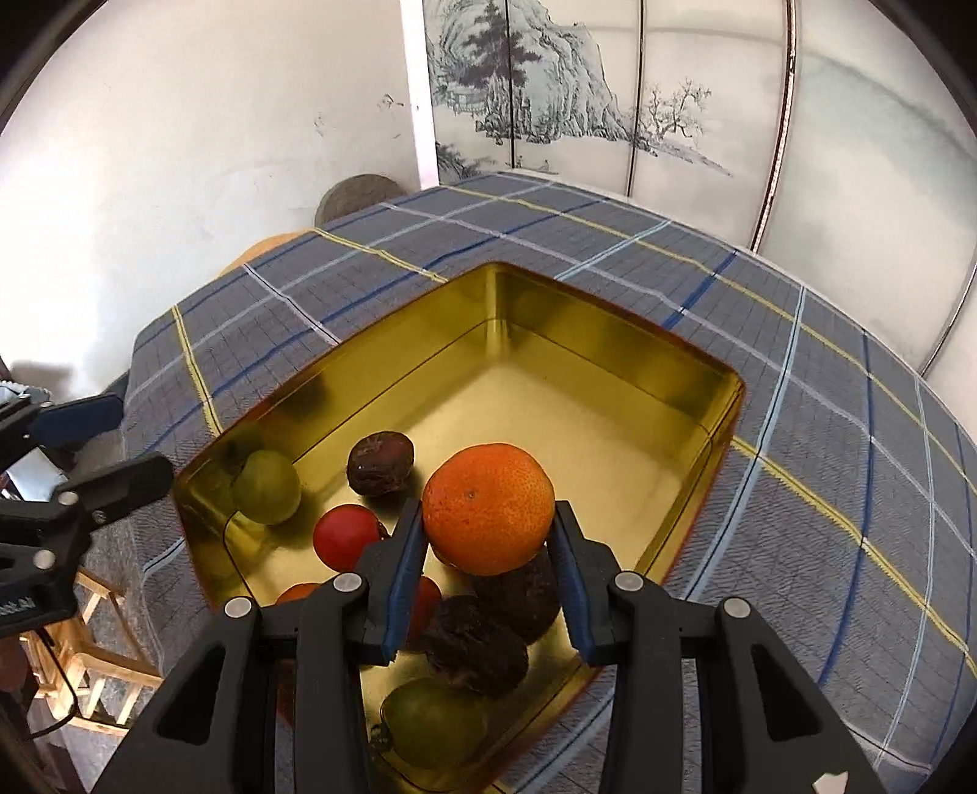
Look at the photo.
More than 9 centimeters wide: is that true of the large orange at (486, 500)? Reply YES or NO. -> NO
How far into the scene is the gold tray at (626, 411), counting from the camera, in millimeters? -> ~207 millimeters
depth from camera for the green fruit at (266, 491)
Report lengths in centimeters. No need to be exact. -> ~15 centimeters
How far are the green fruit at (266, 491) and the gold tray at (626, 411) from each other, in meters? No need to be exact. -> ~0.19 meters
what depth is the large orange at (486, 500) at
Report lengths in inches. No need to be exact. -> ~4 inches
